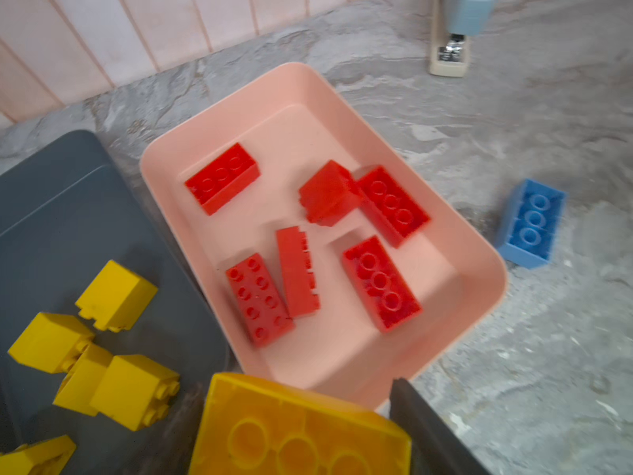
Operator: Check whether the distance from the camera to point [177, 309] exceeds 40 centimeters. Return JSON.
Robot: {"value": false}
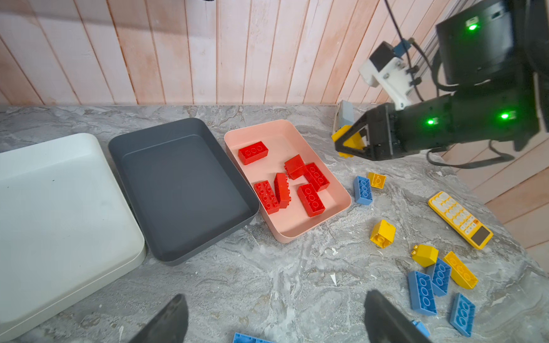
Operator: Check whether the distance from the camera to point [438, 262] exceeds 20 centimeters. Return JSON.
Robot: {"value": true}
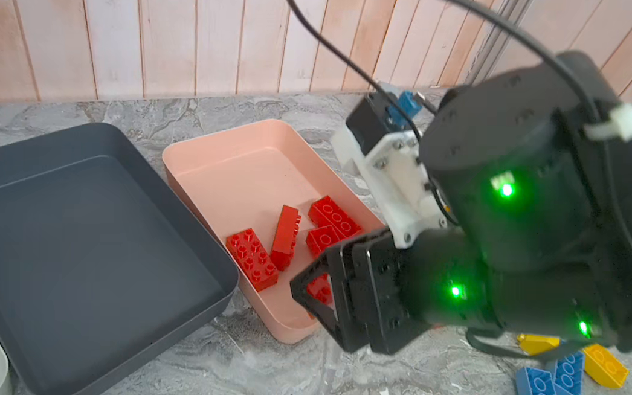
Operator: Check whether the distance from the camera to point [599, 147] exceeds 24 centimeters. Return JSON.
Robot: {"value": false}
